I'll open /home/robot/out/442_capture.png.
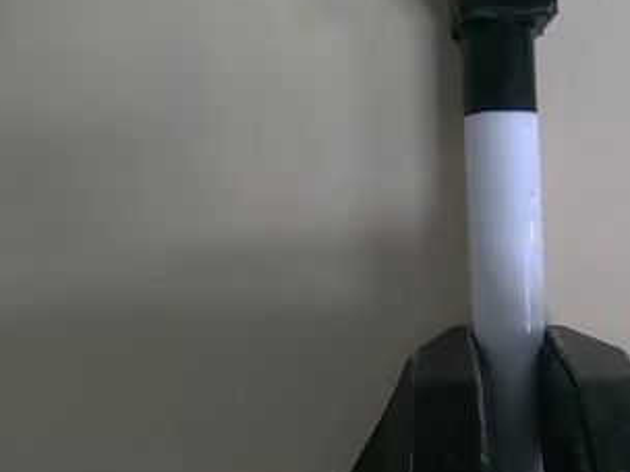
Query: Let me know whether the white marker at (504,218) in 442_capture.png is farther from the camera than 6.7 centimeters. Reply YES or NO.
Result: YES.
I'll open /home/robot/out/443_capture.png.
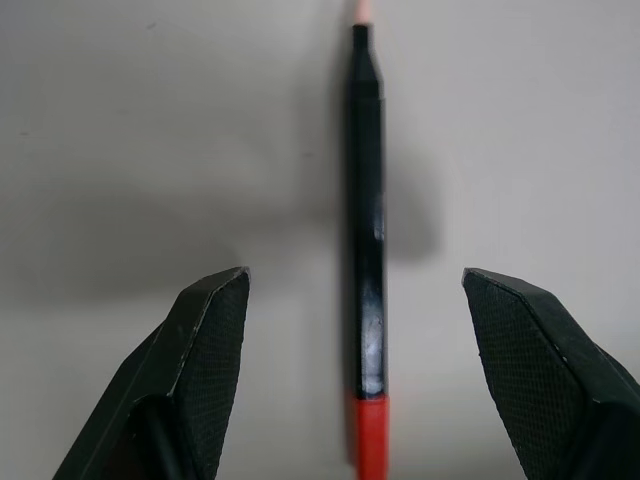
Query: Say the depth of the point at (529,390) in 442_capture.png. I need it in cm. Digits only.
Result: 9.1
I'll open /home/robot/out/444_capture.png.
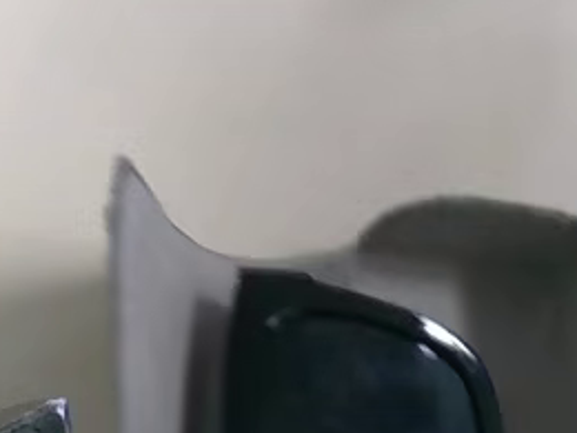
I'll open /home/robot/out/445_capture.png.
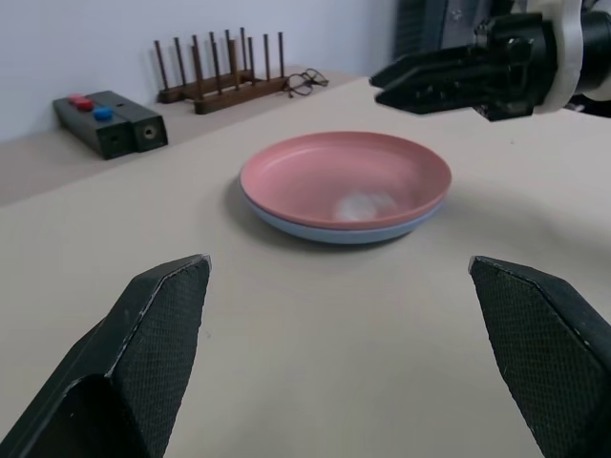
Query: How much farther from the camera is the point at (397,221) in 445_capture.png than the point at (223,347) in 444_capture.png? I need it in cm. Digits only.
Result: 13.9
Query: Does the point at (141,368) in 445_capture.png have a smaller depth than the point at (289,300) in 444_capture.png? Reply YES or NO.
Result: YES.
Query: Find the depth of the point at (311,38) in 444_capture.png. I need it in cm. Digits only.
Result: 20.1
